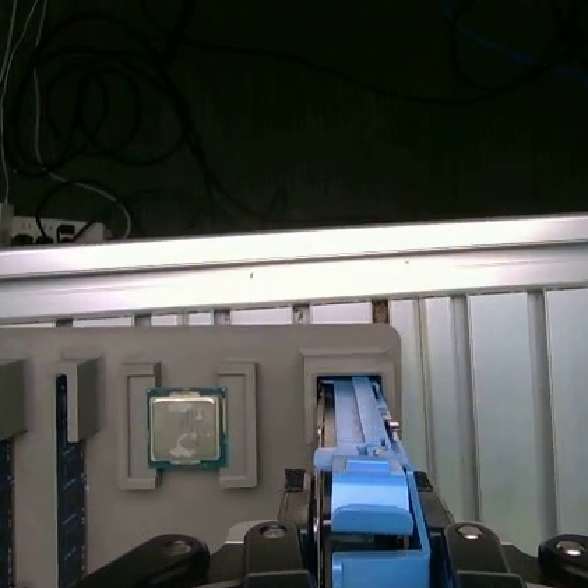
1. How wide is the processor chip at [187, 428] where the fingers would close on it, in m?
Probably around 0.037m.
2. The grey fixture at [38, 349] or the disk at [356, 421], which one's closer?
Should be the disk.
3. Looking at this photo, what's the depth of the power strip at [43, 232], in m?
Estimated at 1.086m.
